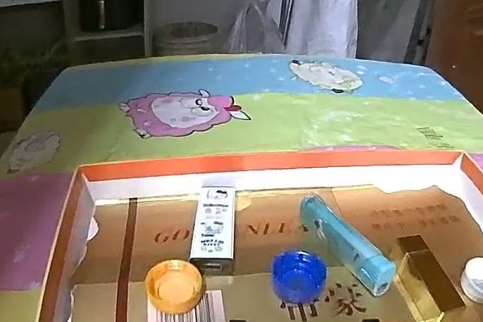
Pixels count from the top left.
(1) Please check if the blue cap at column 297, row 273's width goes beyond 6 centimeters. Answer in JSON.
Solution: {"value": false}
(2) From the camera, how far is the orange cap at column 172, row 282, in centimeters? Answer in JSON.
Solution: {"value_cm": 22.1}
